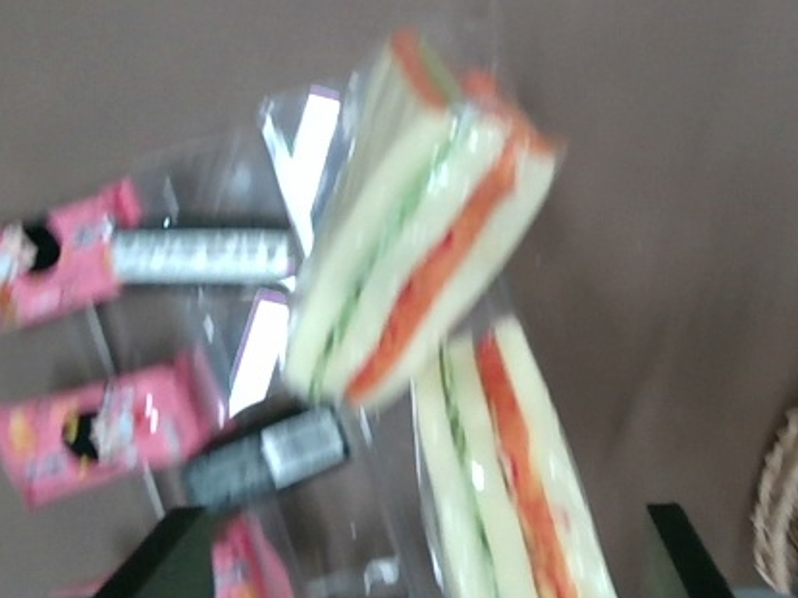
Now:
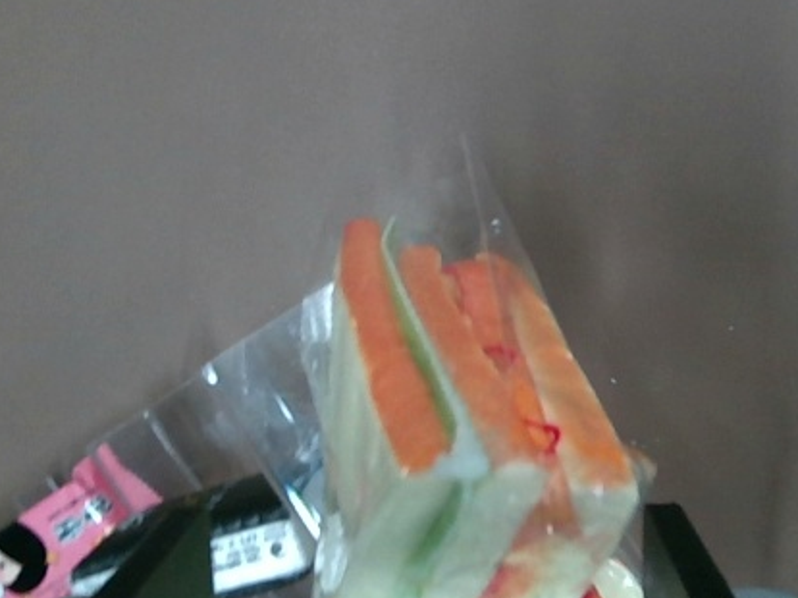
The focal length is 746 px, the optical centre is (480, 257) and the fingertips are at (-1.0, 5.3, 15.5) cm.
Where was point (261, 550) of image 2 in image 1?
[259, 251]
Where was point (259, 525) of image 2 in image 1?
[262, 231]
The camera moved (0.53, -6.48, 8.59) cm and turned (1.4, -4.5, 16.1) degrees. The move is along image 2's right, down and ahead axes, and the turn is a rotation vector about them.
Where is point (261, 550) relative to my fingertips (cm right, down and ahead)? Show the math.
Same point in image 1: (259, 251)
Lens distortion: small
Without the rotation = (259, 251) rotated by (-1.4, 4.5, -16.1) degrees = (330, 321)
Shift in y = 321 - 550 = -229 px
Pixels from centre = 321 - 257 = 64 px
Depth = (focal length × move down - pixels from centre × move ahead) / shift = (746 × (-6.48) - 64 × 8.59) / (-229) = (-4834.08 - 549.76) / (-229) = -5383.84 / (-229) = 23.5 cm
Right of the camera = (x - centre x) × depth / focal length = (261 - 480) × 23.5 / 746 = -6.9 cm
Down from the camera = (y - centre y) × depth / focal length = (550 - 257) × 23.5 / 746 = 9.2 cm
From the fingertips = (right, down, depth) - fingertips = (-6.9, 9.2, 23.5) - (-1.0, 5.3, 15.5) = (-5.9, 3.9, 8.0) cm
Between the fingers? no
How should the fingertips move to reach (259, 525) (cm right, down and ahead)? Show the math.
Same point in image 1: (262, 231)
Lens distortion: small
Without the rotation = (262, 231) rotated by (-1.4, 4.5, -16.1) degrees = (327, 302)
Shift in y = 302 - 525 = -223 px
Pixels from centre = 302 - 257 = 45 px
Depth = (focal length × move down - pixels from centre × move ahead) / shift = (746 × (-6.48) - 45 × 8.59) / (-223) = (-4834.08 - 386.55) / (-223) = -5220.63 / (-223) = 23.4 cm
Right of the camera = (x - centre x) × depth / focal length = (259 - 480) × 23.4 / 746 = -6.9 cm
Down from the camera = (y - centre y) × depth / focal length = (525 - 257) × 23.4 / 746 = 8.4 cm
From the fingertips = (right, down, depth) - fingertips = (-6.9, 8.4, 23.4) - (-1.0, 5.3, 15.5) = (-5.9, 3.1, 7.9) cm
Between the fingers? no
